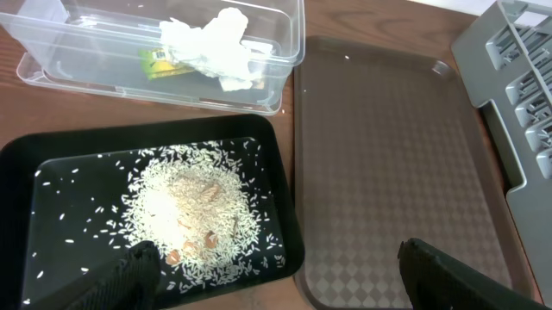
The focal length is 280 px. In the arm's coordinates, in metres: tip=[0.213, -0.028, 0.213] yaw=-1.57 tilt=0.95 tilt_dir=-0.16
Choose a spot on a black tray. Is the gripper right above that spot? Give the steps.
Black tray: at (43, 150)
Going straight down, the gripper lands at: (230, 283)
Offset right in the image ~ -0.208 m
Offset up in the image ~ 0.123 m
Image right, in the arm's axes = (cos(yaw), sin(yaw)) = (cos(-1.57), sin(-1.57)) = (0.001, -1.000)
Image up, in the arm's axes = (-sin(yaw), cos(yaw)) = (1.000, 0.001)
Move = offset right * image right + offset up * image up = -0.208 * (0.001, -1.000) + 0.123 * (1.000, 0.001) = (0.123, 0.208) m
Target = tip + move = (0.213, -0.028) + (0.123, 0.208) = (0.336, 0.180) m
Length of the move = sqrt(0.123**2 + 0.208**2) = 0.242 m
Lined up (within 0.02 m)? 0.242 >= 0.02, so no
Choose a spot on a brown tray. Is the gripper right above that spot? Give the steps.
Brown tray: at (395, 184)
Going straight down, the gripper lands at: (230, 283)
Offset right in the image ~ 0.209 m
Offset up in the image ~ 0.125 m
Image right, in the arm's axes = (cos(yaw), sin(yaw)) = (cos(-1.57), sin(-1.57)) = (0.001, -1.000)
Image up, in the arm's axes = (-sin(yaw), cos(yaw)) = (1.000, 0.001)
Move = offset right * image right + offset up * image up = 0.209 * (0.001, -1.000) + 0.125 * (1.000, 0.001) = (0.125, -0.209) m
Target = tip + move = (0.213, -0.028) + (0.125, -0.209) = (0.338, -0.237) m
Length of the move = sqrt(0.125**2 + (-0.209)**2) = 0.244 m
Lined up (within 0.02 m)? 0.244 >= 0.02, so no
